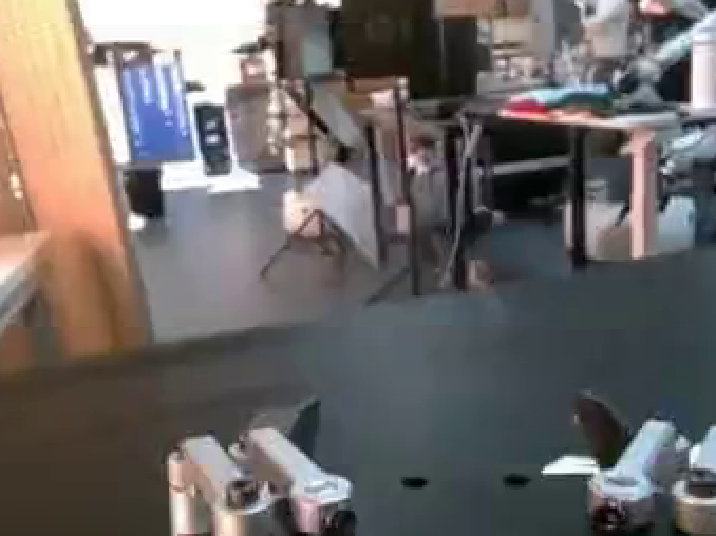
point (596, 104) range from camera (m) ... 1.9
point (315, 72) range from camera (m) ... 3.1
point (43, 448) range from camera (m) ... 0.5
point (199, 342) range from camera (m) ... 0.6
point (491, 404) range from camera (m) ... 0.4
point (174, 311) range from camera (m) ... 3.2
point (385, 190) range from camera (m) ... 3.8
